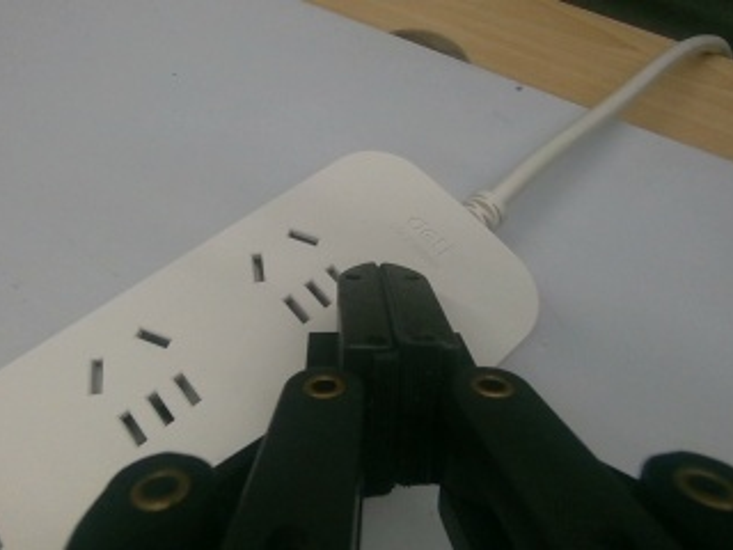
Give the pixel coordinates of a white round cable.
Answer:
[585,124]

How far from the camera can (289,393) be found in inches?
2.76

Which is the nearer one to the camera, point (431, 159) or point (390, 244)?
point (390, 244)

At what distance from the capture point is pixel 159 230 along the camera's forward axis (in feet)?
0.501

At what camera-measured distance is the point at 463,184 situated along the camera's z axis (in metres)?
0.178

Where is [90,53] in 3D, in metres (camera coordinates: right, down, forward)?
(-0.108, -0.086, 0.185)

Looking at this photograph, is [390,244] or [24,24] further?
[24,24]

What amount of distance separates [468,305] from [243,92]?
4.83 inches

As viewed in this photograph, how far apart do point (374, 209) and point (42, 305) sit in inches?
3.90

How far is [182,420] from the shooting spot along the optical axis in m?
0.098

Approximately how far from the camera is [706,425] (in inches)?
5.73

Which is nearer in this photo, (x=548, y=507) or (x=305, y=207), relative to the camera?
(x=548, y=507)

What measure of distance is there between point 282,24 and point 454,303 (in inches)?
6.03

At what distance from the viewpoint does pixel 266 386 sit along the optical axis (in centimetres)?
10.4

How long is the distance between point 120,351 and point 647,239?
0.167 m

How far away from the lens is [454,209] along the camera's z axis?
133 millimetres

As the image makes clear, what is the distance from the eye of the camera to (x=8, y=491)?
0.087 metres

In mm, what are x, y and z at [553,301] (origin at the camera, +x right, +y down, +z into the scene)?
(57, 8, 159)
